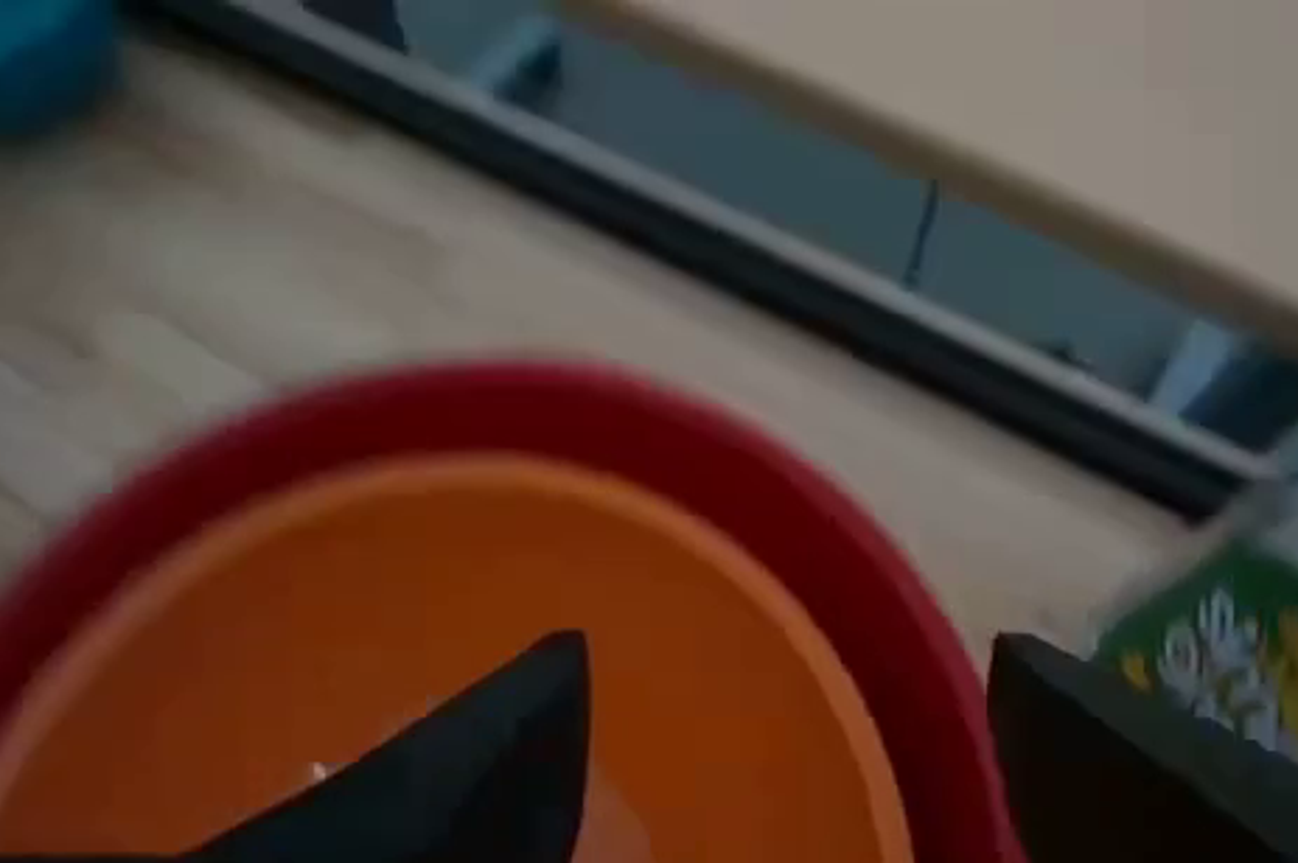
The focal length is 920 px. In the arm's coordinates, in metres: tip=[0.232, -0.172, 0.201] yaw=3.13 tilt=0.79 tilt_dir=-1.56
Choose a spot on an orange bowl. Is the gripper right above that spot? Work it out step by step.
Orange bowl: at (388, 575)
Spot straight below the gripper: (758, 810)
Error right in the image ≈ -0.104 m
Error up in the image ≈ 0.062 m
Image right, in the arm's axes = (cos(yaw), sin(yaw)) = (cos(3.13), sin(3.13)) = (-1.000, 0.012)
Image up, in the arm's axes = (-sin(yaw), cos(yaw)) = (-0.012, -1.000)
Move = error right × image right + error up × image up = -0.104 × (-1.000, 0.012) + 0.062 × (-0.012, -1.000) = (0.103, -0.063) m
Goal = tip + move = (0.232, -0.172) + (0.103, -0.063) = (0.335, -0.235) m
Distance to move = √(0.103² + (-0.063)²) = 0.121 m
Lined up (within 0.02 m)? 0.121 ≥ 0.02, so no
